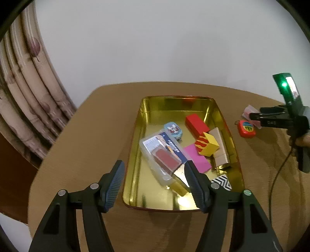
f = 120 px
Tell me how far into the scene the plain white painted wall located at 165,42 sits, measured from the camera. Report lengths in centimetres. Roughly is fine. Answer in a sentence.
The camera sees the plain white painted wall located at 165,42 at a depth of 33 centimetres.
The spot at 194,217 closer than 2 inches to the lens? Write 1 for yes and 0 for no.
0
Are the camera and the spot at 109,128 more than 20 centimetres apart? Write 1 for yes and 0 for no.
1
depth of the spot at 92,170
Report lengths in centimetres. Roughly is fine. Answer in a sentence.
Relative to the camera, the spot at 92,170 sits at a depth of 23 centimetres.
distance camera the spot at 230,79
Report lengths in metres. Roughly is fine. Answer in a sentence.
The spot at 230,79 appears at a camera distance of 0.37 metres.
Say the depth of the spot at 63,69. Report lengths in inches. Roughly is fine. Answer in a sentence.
The spot at 63,69 appears at a camera distance of 17 inches.
